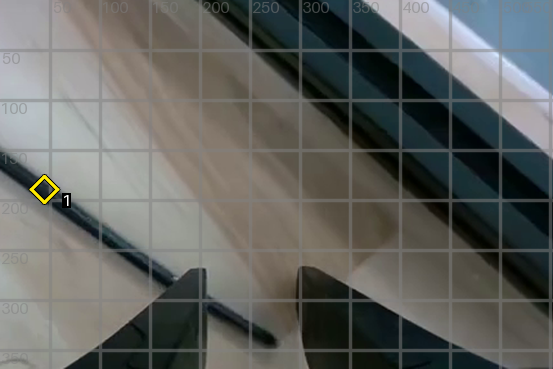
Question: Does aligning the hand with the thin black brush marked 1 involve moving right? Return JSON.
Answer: {"value": false}

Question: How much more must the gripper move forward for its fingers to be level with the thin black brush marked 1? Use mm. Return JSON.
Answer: {"value_mm": 24}

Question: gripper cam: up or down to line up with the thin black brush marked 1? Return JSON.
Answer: {"value": "up"}

